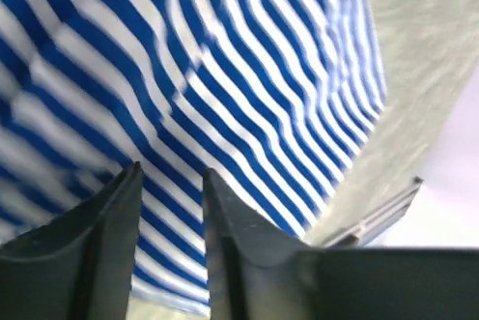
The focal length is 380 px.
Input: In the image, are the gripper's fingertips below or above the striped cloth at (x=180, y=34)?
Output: Below
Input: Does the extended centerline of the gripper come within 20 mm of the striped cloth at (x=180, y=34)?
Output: No
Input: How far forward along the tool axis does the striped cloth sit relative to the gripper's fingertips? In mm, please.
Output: 20
